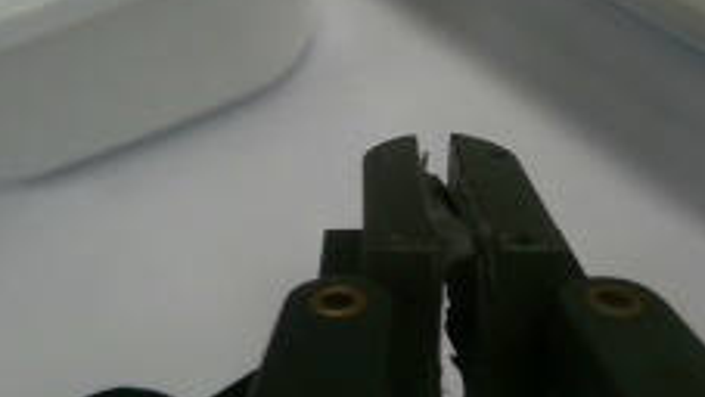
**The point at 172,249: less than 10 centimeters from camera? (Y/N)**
N.

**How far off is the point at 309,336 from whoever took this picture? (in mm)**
68

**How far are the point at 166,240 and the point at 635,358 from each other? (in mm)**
148

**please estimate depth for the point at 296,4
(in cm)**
19.4

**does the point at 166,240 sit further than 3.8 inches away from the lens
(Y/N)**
Y.

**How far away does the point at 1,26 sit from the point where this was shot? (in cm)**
15.5

